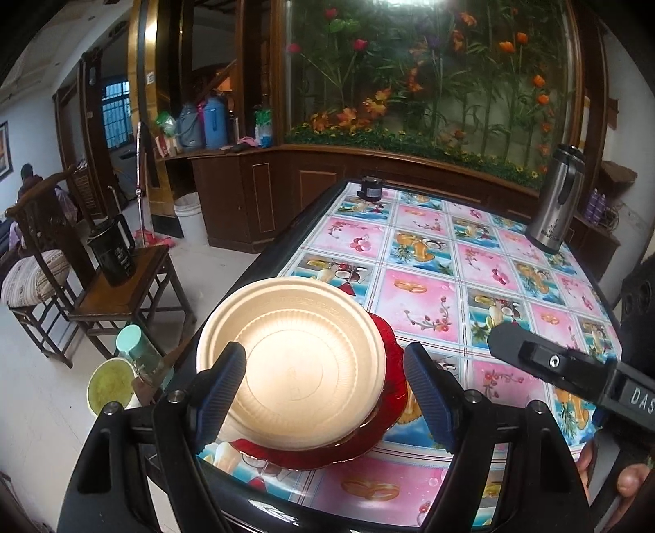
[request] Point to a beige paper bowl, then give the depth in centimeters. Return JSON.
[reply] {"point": [294, 365], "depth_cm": 22}
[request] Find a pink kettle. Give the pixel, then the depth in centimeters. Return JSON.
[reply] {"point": null, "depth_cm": null}
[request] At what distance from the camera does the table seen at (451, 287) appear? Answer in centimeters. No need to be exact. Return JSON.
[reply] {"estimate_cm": 38}
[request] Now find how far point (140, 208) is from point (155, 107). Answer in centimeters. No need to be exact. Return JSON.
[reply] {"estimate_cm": 81}
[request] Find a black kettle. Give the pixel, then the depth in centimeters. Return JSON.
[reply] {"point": [114, 253], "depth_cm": 69}
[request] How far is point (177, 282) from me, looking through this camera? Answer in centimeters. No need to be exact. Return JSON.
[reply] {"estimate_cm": 104}
